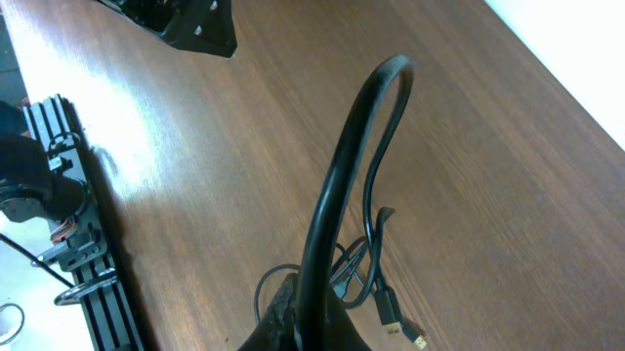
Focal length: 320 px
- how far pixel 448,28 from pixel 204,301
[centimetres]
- 60.6 centimetres
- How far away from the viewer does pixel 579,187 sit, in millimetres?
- 468 millimetres
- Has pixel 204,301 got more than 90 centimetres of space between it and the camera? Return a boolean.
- false
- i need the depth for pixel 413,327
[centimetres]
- 42.1 centimetres
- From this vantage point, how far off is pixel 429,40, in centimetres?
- 55.9 centimetres
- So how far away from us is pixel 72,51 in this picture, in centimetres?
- 58.5 centimetres
